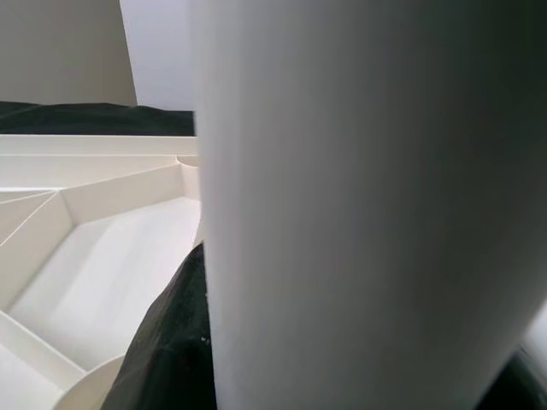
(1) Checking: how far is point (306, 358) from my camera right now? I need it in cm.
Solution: 6.1
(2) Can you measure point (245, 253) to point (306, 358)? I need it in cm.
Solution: 2.1
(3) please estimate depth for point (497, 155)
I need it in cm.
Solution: 4.9
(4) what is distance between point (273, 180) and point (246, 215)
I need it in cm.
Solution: 0.9
